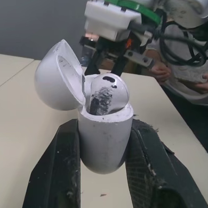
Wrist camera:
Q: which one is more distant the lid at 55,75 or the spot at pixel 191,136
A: The farther one is the spot at pixel 191,136.
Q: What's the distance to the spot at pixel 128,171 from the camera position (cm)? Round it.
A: 8 centimetres, roughly.
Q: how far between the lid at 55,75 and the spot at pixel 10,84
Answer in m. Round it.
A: 0.41 metres
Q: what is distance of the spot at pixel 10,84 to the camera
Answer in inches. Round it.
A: 17 inches, roughly.
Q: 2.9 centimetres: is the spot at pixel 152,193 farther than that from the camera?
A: Yes.
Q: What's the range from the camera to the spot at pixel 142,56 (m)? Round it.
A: About 0.26 metres.
